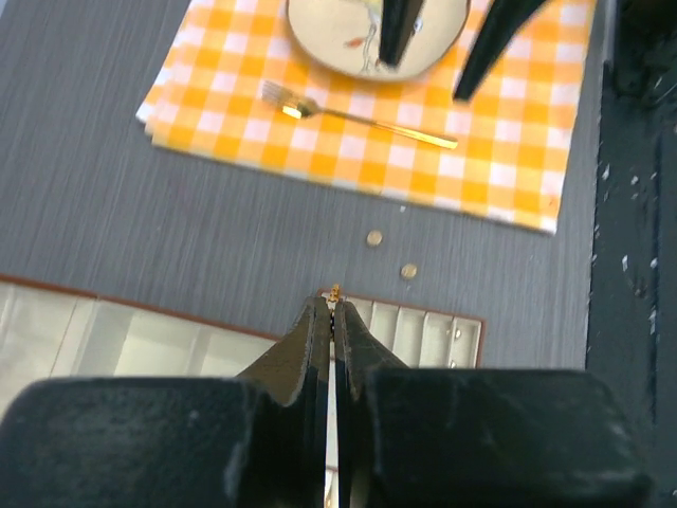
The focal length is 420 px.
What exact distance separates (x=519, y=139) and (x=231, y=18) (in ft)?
1.145

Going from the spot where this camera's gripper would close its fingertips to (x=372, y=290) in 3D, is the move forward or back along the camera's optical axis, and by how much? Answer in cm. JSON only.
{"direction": "forward", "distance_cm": 25.7}

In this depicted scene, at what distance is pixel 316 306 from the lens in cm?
13.3

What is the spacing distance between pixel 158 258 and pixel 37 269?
0.421 ft

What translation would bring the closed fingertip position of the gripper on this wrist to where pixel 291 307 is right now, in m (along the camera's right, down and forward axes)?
(-0.044, 0.032, 0.257)

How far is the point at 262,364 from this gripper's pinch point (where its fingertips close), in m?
0.064

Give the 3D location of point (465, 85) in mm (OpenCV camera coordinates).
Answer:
(42, -57, 138)

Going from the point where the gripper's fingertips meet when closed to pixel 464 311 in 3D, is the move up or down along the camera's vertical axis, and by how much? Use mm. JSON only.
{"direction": "down", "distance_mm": 35}

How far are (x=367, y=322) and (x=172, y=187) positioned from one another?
24.7 centimetres

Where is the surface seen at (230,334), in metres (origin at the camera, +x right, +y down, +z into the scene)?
(-0.105, 0.075, 0.397)

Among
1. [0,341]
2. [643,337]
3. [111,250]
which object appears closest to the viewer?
[0,341]

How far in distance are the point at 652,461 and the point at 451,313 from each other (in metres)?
0.217

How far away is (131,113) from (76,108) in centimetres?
6.5

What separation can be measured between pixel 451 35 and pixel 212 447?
1.623 ft

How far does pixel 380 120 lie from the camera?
439 mm

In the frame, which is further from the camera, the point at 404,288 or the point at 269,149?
the point at 269,149

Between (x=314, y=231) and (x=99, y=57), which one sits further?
(x=99, y=57)

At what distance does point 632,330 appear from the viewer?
15.21 inches

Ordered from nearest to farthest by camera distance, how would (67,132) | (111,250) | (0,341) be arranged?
1. (0,341)
2. (111,250)
3. (67,132)

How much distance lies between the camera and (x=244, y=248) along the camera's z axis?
421 mm

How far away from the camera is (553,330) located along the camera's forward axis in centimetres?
39.1

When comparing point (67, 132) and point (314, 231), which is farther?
point (67, 132)

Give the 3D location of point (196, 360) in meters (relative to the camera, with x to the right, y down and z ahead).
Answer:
(-0.130, 0.094, 0.375)

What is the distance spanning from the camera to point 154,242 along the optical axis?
0.426 meters

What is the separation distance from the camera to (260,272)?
0.415 m

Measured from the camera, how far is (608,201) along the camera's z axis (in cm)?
41.4

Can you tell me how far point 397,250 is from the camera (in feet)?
1.356
